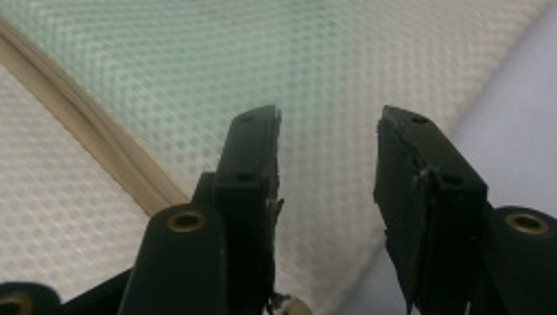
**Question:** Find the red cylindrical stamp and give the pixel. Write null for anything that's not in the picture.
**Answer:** null

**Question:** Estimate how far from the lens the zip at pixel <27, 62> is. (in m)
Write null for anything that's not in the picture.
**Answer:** Looks like 0.162 m.

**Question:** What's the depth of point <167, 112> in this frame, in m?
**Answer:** Its depth is about 0.148 m.

